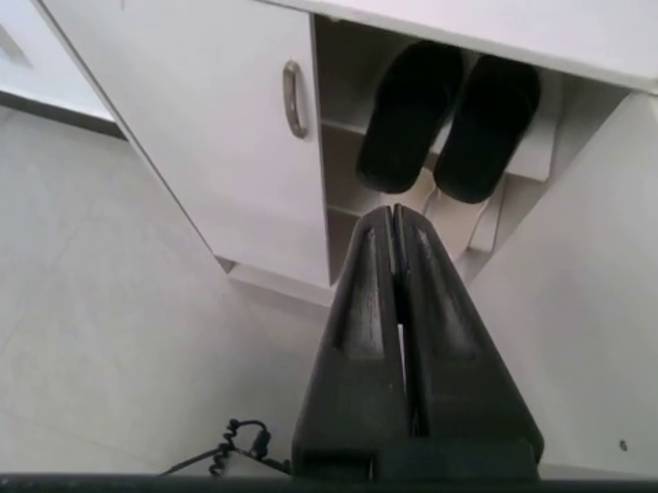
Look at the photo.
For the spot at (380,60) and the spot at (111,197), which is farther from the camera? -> The spot at (111,197).
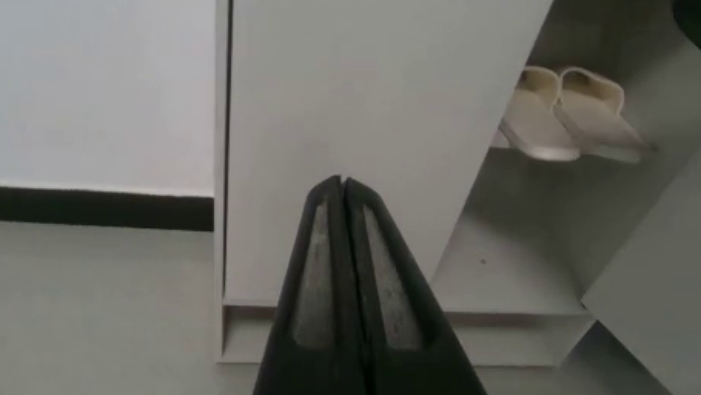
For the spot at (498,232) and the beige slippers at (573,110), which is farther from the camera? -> The spot at (498,232).
